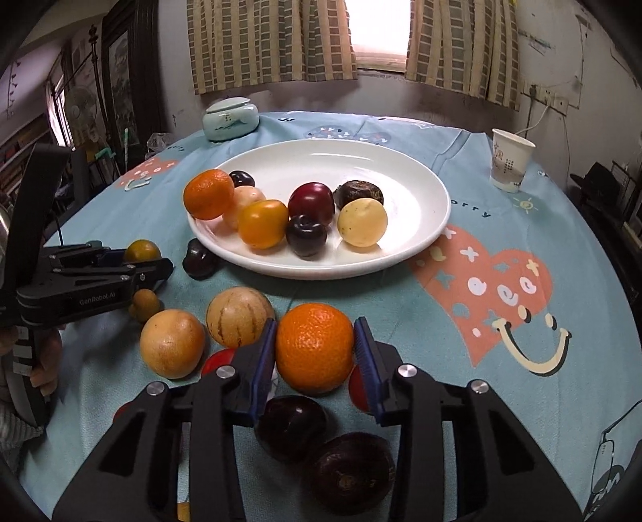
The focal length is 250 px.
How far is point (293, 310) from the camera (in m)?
0.119
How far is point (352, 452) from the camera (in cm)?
8.3
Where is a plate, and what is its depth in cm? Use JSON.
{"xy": [415, 196], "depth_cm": 24.2}
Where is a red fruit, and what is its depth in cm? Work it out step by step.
Pixel: (313, 200)
Opposite edges: (290, 196), (334, 207)
Span in the image = √((334 − 290)² + (207 − 196)²) = 45 px
Physical span ≈ 3.7 cm
Distance = focal length × physical span ÷ span in the image = 250 × 3.7 ÷ 45 = 20.6 cm
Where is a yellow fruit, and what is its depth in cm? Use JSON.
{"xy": [239, 312], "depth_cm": 12.4}
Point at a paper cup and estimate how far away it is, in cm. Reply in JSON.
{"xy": [511, 151], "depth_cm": 23.9}
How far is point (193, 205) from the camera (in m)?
0.175
